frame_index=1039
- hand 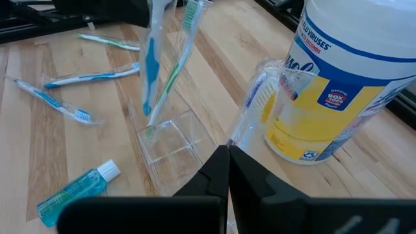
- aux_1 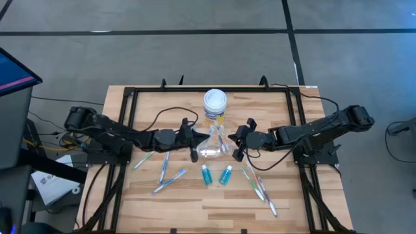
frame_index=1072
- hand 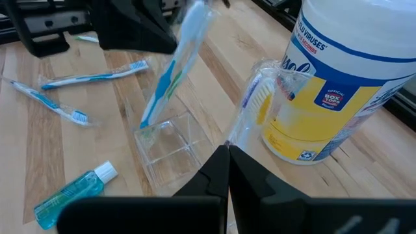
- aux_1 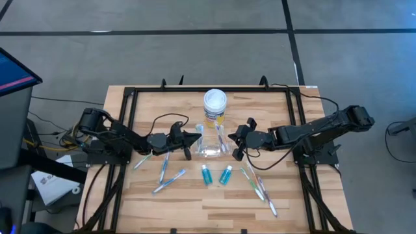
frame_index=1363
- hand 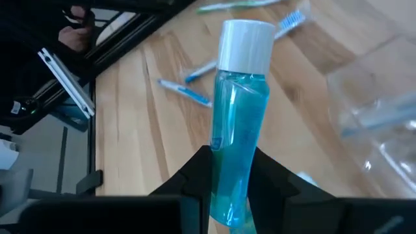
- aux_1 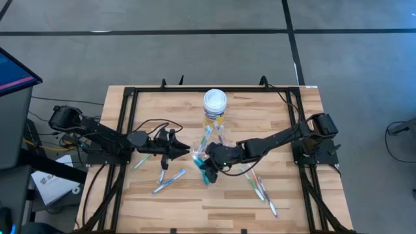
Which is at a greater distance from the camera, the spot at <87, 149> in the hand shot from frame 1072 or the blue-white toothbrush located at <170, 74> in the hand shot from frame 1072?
spot at <87, 149> in the hand shot from frame 1072
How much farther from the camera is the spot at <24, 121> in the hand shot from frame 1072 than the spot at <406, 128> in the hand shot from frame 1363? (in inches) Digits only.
5.6
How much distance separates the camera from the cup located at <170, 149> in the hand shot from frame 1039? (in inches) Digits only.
11.8
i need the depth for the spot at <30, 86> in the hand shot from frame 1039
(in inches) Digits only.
14.0
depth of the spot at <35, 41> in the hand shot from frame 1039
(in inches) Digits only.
17.5
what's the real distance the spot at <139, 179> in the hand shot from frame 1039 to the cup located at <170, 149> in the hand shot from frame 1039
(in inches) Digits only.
2.2
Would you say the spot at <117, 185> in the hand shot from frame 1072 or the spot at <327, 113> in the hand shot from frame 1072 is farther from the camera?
spot at <117, 185> in the hand shot from frame 1072
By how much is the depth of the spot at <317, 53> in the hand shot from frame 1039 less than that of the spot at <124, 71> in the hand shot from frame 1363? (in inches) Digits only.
10.3
